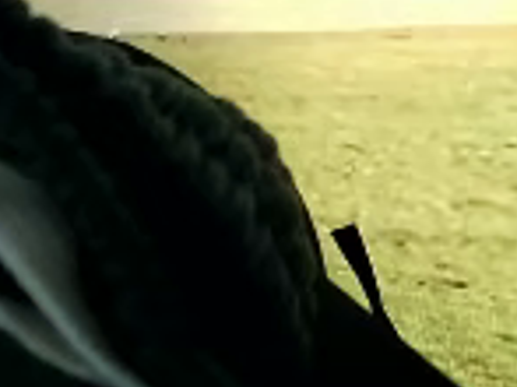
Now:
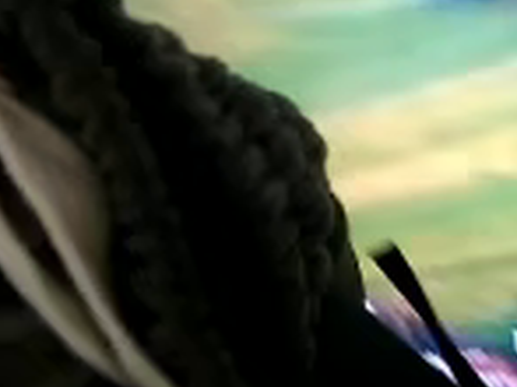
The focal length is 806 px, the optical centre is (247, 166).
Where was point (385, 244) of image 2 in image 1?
[343, 228]
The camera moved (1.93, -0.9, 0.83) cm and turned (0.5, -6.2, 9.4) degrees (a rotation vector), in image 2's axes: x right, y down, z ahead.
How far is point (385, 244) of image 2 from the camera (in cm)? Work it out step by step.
Same point in image 1: (343, 228)
Lens distortion: small
With the camera's turn undone = (343, 228) rotated by (-0.5, 6.2, -9.4) degrees = (442, 212)
Parallax in x = 442 - 385 = 57 px
Pixels from centre = 442 - 247 = 195 px
Depth = (focal length · move right - pixels from centre · move ahead) / parallax = (806 · 1.93 - 195 · 0.83) / 57 = (1555.58 - 161.85) / 57 = 1393.73 / 57 = 24.5 cm
